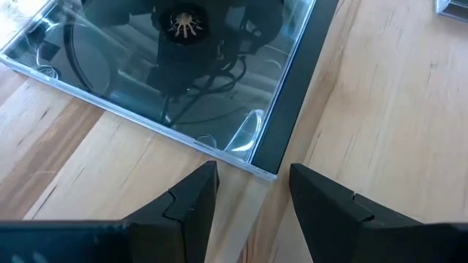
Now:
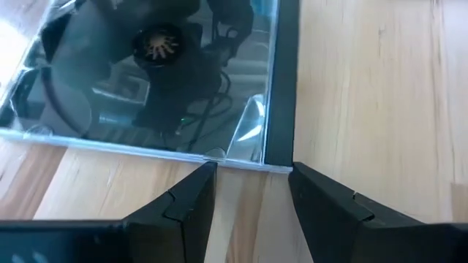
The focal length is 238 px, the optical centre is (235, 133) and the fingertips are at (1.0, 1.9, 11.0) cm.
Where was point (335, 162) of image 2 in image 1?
[366, 176]
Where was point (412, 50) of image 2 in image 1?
[459, 86]
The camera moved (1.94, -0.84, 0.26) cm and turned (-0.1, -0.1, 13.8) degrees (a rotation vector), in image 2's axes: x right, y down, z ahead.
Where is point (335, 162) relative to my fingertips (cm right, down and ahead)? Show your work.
Same point in image 1: (366, 176)
Lens distortion: small
Corrected for the turn = (366, 176) rotated by (0.1, 0.1, -13.8) degrees = (373, 143)
Disparity in x = 373 − 335 = 38 px
Pixels from centre = 373 − 235 = 138 px
Depth = (focal length × move right − pixels from centre × move ahead) / disparity = (238 × 1.94 − 138 × 0.26) / 38 = (461.72 − 35.88) / 38 = 425.84 / 38 = 11.2 cm
Right of the camera = (x − centre x) × depth / focal length = (335 − 235) × 11.2 / 238 = 4.7 cm
Down from the camera = (y − centre y) × depth / focal length = (162 − 133) × 11.2 / 238 = 1.4 cm
From the fingertips = (right, down, depth) − fingertips = (4.7, 1.4, 11.2) − (1.0, 1.9, 11.0) = (3.7, -0.5, 0.2) cm
Would the fingertips close on that exact spot? maybe
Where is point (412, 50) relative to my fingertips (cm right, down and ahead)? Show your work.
Same point in image 1: (459, 86)
Lens distortion: small
Corrected for the turn = (459, 86) rotated by (0.1, 0.1, -13.8) degrees = (442, 33)
Disparity in x = 442 − 412 = 30 px
Pixels from centre = 442 − 235 = 207 px
Depth = (focal length × move right − pixels from centre × move ahead) / disparity = (238 × 1.94 − 207 × 0.26) / 30 = (461.72 − 53.82) / 30 = 407.9 / 30 = 13.6 cm
Right of the camera ≈ 10.3 cm
Down from the camera ≈ -4.8 cm
From the fingertips = (right, down, depth) − fingertips = (10.3, -4.8, 13.6) − (1.0, 1.9, 11.0) = (9.3, -6.7, 2.6) cm
Would the fingertips close on that exact spot? no
